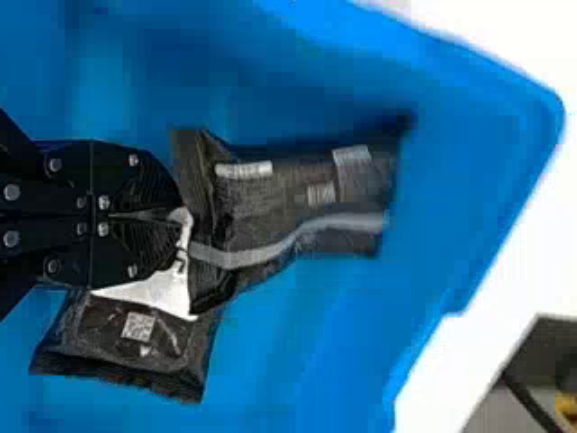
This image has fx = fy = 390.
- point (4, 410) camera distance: 235 mm.
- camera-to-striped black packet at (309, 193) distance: 204 mm.
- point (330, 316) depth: 281 mm.
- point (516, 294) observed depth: 328 mm.
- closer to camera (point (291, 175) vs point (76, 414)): Point (291, 175).
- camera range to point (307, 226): 210 mm.
